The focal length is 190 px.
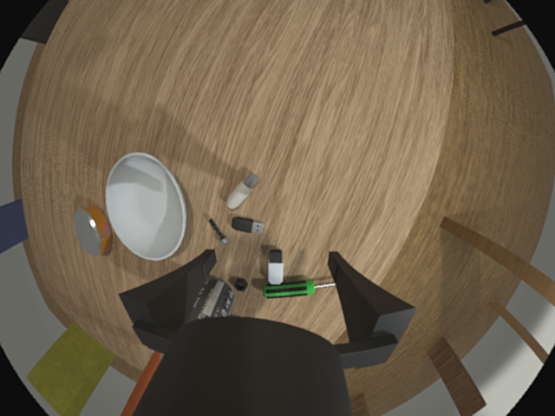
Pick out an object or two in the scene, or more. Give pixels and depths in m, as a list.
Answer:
- screwdriver [292,289]: 0.224 m
- nut [240,287]: 0.243 m
- bolt [218,232]: 0.217 m
- can [92,230]: 0.196 m
- USB stick [246,224]: 0.213 m
- bowl [146,206]: 0.215 m

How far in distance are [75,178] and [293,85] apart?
1.305 ft

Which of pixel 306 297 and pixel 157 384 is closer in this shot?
pixel 157 384

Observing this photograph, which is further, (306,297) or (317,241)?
(306,297)

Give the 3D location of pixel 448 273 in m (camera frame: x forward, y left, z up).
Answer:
(0.986, -1.299, -0.497)

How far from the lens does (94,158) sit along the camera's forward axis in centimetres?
20.1

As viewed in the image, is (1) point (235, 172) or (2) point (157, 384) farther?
(1) point (235, 172)

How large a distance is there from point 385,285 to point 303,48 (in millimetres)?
1245

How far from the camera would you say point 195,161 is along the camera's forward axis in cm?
20.3

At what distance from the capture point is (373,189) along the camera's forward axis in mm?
206

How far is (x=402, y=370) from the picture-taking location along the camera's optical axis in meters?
1.397

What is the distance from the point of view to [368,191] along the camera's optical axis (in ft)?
0.679

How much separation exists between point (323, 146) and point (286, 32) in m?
0.150

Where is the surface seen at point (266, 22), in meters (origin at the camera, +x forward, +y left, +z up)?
(0.154, 0.013, 0.224)

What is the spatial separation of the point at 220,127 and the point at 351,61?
6.78 inches

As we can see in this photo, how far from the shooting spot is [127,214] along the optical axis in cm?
21.0

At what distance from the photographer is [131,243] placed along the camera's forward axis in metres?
0.204

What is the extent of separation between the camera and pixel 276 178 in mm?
206
